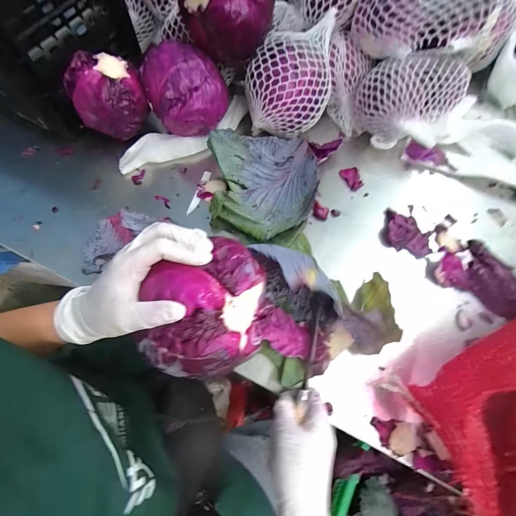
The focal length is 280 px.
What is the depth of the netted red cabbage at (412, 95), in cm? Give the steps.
Edge pixels: (353, 98), (466, 98)
Physical span: about 19.2 cm
Span in the image = 466 - 353 = 113 px
Depth = focal length * physical span / span in the image = 280 * 19.2 / 113 = 47.6 cm
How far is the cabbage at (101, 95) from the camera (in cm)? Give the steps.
Edge pixels: (106, 53), (107, 135)
Physical span: about 13.2 cm
Span in the image = sqrt((107 - 106)^2 + (135 - 53)^2) = 82 px
Depth = focal length * physical span / span in the image = 280 * 13.2 / 82 = 45.1 cm
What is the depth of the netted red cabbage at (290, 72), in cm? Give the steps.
Edge pixels: (335, 8), (252, 129)
Physical span: about 23.5 cm
Span in the image = sqrt((335 - 252)^2 + (129 - 8)^2) = 147 px
Depth = focal length * physical span / span in the image = 280 * 23.5 / 147 = 44.8 cm
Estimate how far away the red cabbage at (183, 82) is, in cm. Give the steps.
Edge pixels: (180, 41), (180, 136)
Physical span: about 15.3 cm
Span in the image = 136 - 41 = 95 px
Depth = focal length * physical span / span in the image = 280 * 15.3 / 95 = 45.1 cm
